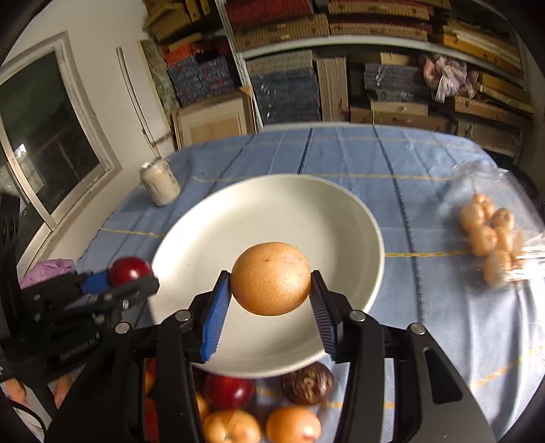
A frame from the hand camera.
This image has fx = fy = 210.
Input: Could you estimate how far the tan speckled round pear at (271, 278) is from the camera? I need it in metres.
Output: 0.105 metres
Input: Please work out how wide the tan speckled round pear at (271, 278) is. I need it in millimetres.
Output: 45 millimetres
